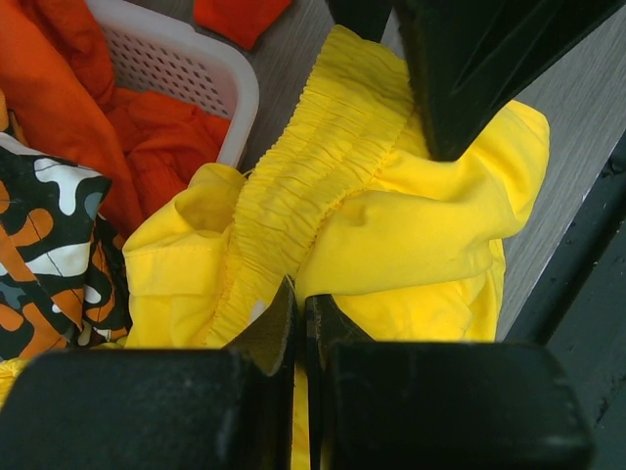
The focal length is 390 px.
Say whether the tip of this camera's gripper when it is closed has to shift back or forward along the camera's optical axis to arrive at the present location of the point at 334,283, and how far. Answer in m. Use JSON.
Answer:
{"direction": "back", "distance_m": 0.021}

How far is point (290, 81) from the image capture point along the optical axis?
0.34 metres

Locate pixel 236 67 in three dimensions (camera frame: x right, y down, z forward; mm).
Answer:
(-49, -107, 241)

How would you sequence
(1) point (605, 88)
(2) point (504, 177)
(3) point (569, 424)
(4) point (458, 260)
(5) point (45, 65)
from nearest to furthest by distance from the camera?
(3) point (569, 424) → (4) point (458, 260) → (2) point (504, 177) → (5) point (45, 65) → (1) point (605, 88)

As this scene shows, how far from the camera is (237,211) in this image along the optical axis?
0.15m

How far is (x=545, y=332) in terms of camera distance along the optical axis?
312mm

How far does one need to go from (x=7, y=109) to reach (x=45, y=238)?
67 millimetres

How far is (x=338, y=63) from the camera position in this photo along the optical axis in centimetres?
16.0

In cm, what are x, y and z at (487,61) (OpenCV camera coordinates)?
(5.5, -5.5, 11.9)

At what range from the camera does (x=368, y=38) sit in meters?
0.21

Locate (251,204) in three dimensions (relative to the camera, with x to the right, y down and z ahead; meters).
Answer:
(-0.024, -0.013, 0.150)

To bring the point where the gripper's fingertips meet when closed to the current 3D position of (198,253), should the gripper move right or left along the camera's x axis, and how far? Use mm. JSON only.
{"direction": "left", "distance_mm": 46}

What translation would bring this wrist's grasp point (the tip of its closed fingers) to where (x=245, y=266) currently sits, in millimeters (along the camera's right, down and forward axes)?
(-25, -6, 8)

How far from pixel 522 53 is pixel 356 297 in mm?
96

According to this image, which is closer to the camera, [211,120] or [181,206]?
[181,206]

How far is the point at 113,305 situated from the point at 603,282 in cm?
35.0

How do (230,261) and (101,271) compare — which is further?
(101,271)

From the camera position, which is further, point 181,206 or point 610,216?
point 610,216

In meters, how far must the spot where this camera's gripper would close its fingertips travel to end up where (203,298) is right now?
0.05

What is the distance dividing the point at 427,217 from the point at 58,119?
0.19 m

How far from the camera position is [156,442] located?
1.15 inches

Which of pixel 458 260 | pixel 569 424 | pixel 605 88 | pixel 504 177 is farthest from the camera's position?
pixel 605 88

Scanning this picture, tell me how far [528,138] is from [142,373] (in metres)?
0.19

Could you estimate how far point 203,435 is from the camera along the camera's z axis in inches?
1.16

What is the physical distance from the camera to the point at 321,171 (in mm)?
149

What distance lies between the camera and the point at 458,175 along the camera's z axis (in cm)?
15.7

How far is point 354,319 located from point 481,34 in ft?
0.33
